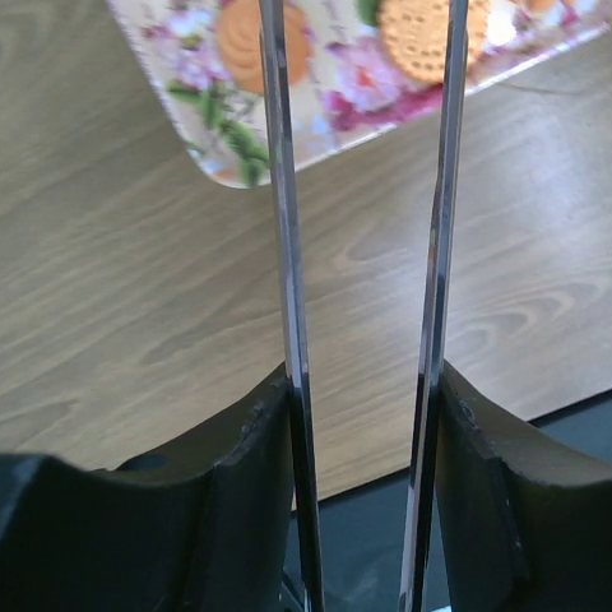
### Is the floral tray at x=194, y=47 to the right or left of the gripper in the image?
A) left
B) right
A) left

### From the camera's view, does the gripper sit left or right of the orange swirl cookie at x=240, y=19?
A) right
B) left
A) right

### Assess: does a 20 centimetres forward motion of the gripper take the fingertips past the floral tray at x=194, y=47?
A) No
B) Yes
B) Yes

